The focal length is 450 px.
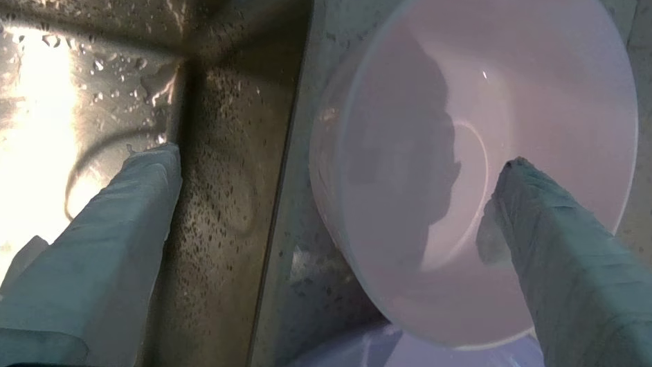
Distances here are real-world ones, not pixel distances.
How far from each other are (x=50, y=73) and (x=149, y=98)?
0.075 metres

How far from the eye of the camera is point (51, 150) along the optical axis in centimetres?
34.3

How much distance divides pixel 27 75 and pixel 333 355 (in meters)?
0.318

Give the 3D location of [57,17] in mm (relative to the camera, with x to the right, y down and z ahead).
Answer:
(-195, -120, 314)

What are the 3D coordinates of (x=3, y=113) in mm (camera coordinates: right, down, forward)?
(-247, -53, 328)

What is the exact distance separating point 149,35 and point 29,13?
83 mm

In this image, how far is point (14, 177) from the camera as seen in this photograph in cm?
33.6

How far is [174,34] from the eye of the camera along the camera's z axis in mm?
319

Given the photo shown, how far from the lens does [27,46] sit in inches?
12.89

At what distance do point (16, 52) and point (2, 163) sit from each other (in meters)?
0.085

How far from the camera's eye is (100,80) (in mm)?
353

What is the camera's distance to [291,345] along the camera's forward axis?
177mm

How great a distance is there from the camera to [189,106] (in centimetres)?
35.6

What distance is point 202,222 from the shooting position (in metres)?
0.278

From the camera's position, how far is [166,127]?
1.247ft

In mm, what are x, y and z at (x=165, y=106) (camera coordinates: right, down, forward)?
(-137, -66, 377)
